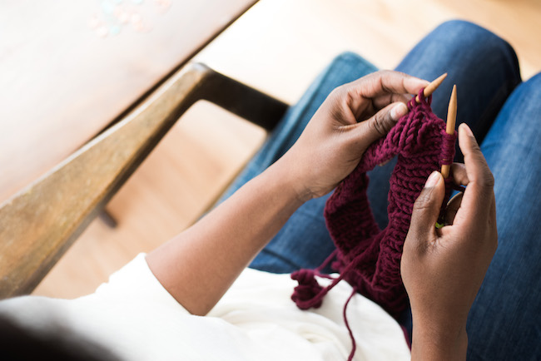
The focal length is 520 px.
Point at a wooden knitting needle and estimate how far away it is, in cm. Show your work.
Location: (450, 126)
Edge pixels: (444, 178), (454, 85)
Apparent span = sqrt((454 - 444)^2 + (178 - 85)^2) = 94 px
True span ≈ 8.5 cm
Depth = focal length * true span / apparent span = 520 * 8.5 / 94 = 47.0 cm
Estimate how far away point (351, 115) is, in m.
0.56
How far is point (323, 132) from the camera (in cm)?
56.8
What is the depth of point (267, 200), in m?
0.59
